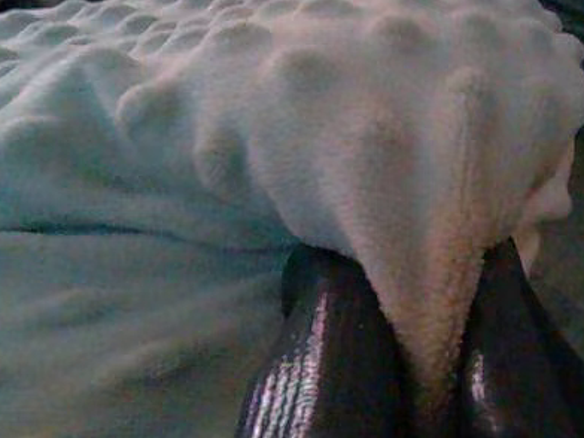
Prompt: Point (475, 335): less than 0.1 m from camera? Answer yes or no.
Response: Yes

Prompt: Between point (20, 271) and point (100, 9), which is nearer the lens?
Response: Point (20, 271)

Prompt: What's the z-distance of point (286, 128) from the camera?
Response: 0.080 m

